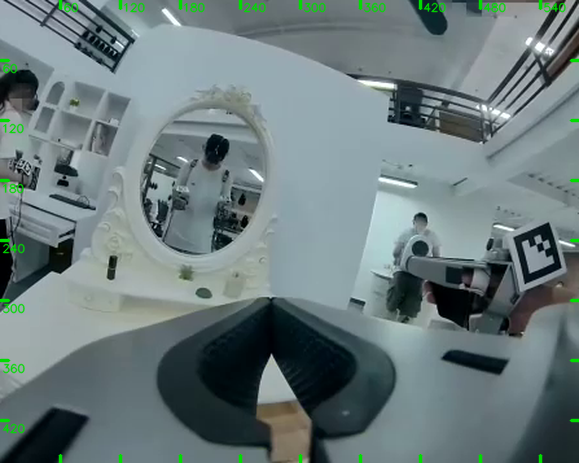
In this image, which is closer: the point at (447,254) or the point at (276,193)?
the point at (276,193)
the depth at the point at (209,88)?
54.2 centimetres
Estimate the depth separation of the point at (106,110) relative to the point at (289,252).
15.7 centimetres
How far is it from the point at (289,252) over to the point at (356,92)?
105.3 centimetres
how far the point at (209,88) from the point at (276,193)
47.8 centimetres
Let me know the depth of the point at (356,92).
100.6 centimetres
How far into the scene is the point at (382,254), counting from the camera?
341.0 centimetres
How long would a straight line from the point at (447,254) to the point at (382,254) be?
128.5 centimetres
